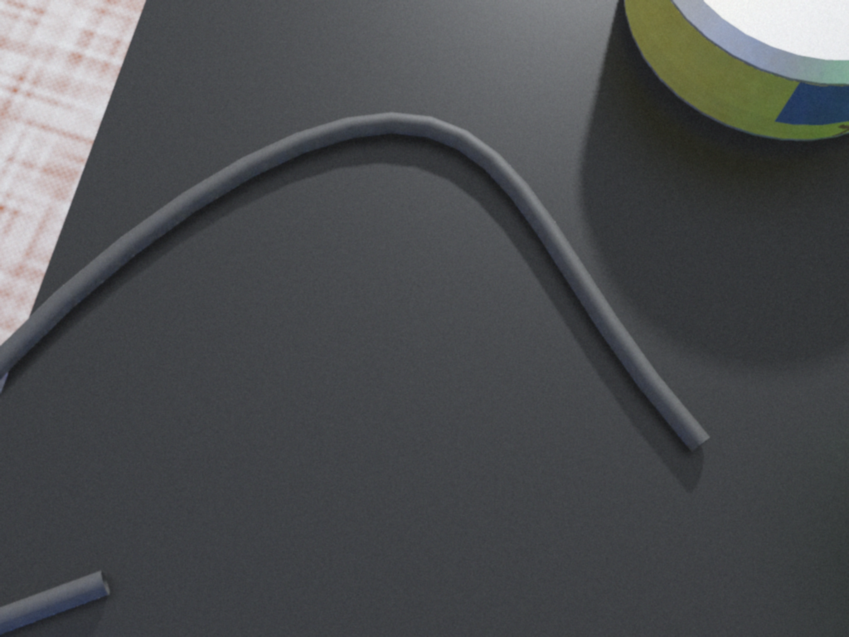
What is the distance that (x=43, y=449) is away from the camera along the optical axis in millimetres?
263

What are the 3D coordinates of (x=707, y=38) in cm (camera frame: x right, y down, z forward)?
(6.9, -6.8, 27.7)

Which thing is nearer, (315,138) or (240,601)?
(240,601)

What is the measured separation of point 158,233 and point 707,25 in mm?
143

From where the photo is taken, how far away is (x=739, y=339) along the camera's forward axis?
282 millimetres

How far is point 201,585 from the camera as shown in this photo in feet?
0.833

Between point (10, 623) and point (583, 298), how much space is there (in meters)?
0.150

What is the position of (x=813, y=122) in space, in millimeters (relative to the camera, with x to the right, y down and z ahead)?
(99, -50, 291)

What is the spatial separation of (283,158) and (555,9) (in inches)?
3.47

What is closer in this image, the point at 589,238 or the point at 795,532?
the point at 795,532

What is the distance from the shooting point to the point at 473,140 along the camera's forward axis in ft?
0.960

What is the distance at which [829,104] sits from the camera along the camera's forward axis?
28.3 centimetres

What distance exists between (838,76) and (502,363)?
10.6cm

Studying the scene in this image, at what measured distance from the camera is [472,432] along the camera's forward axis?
0.270m

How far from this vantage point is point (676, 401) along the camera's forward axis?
270mm

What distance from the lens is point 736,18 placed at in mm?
275

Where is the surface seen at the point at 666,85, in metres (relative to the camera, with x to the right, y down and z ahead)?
(0.064, -0.062, 0.303)

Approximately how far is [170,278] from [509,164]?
91 millimetres

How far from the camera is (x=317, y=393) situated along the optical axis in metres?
0.271
